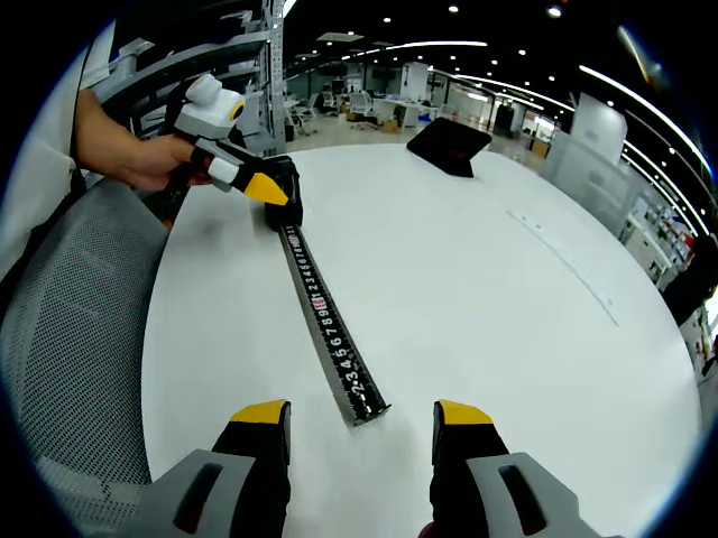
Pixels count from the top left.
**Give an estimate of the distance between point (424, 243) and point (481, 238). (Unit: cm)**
9.6 cm.

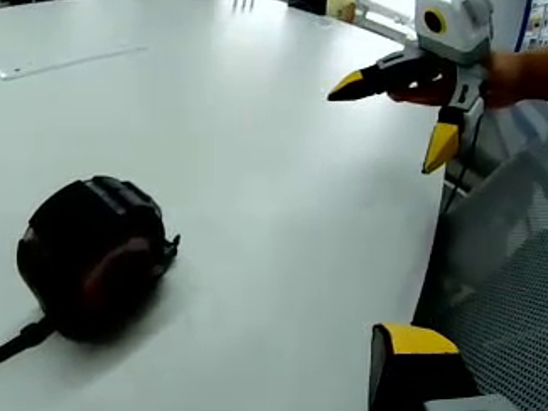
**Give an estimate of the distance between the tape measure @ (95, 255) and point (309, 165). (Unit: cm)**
31.7 cm.

